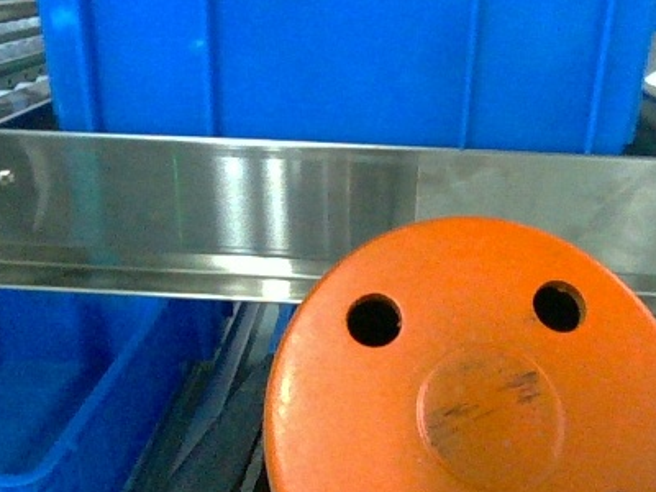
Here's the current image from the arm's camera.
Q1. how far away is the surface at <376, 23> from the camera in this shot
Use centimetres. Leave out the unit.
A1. 32.5

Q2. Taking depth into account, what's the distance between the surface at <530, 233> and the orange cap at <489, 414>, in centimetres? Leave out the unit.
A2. 2.1

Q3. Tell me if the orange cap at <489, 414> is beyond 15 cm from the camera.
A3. no

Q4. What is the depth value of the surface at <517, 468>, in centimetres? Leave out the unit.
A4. 6.6

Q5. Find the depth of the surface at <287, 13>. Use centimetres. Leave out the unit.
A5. 32.8

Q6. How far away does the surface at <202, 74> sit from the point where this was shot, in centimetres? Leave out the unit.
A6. 34.6

